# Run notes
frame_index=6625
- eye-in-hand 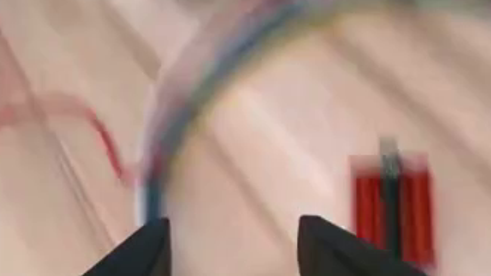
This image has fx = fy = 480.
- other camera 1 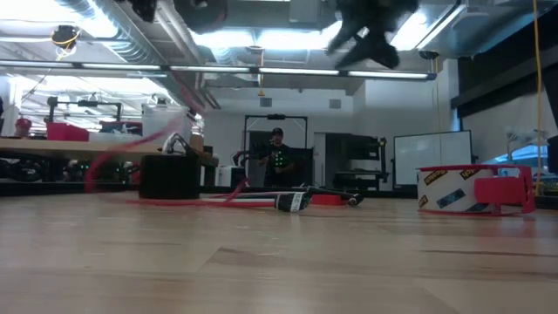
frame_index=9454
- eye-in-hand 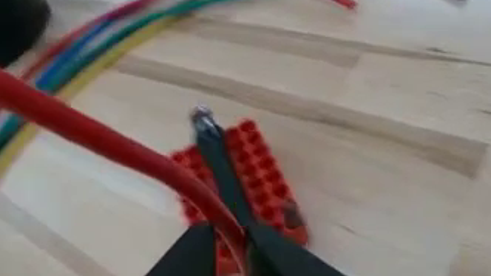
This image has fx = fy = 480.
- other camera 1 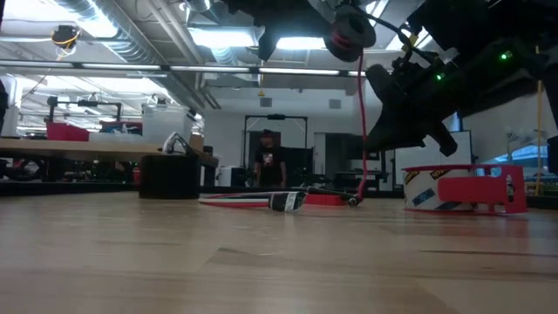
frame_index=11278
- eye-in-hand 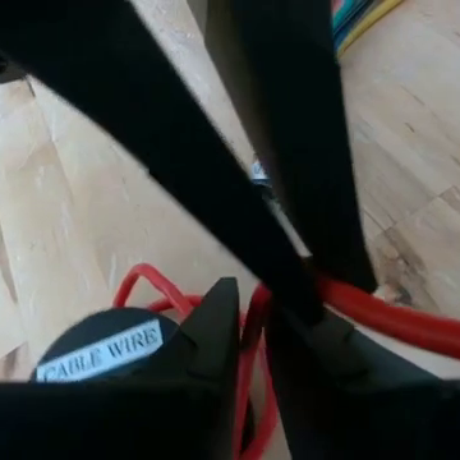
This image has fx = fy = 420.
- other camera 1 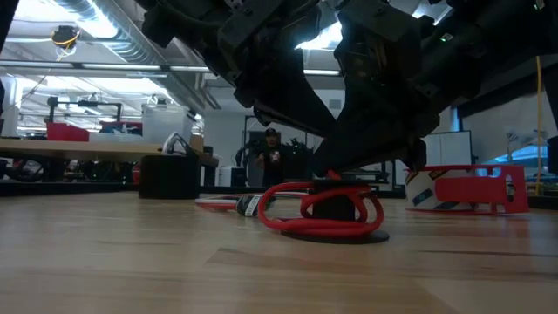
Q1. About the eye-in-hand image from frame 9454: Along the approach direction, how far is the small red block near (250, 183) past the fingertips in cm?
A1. 9.5

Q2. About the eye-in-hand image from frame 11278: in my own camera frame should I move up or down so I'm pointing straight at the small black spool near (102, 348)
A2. down

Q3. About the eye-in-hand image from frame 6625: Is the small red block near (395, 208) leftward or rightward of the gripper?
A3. right

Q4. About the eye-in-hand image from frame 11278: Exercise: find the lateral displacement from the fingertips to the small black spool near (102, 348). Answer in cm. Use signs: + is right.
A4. -3.9

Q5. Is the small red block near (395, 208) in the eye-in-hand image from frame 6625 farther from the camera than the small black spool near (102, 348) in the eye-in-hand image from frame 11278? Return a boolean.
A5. True

